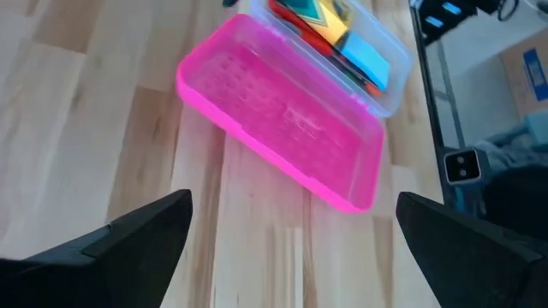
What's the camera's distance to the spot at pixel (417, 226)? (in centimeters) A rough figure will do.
10cm

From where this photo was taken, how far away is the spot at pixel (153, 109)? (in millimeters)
254mm

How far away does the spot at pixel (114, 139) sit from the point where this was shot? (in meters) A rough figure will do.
0.23m

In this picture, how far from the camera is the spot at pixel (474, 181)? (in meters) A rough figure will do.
0.36m

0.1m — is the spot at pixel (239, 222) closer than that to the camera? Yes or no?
no

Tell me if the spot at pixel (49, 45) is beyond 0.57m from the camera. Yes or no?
no

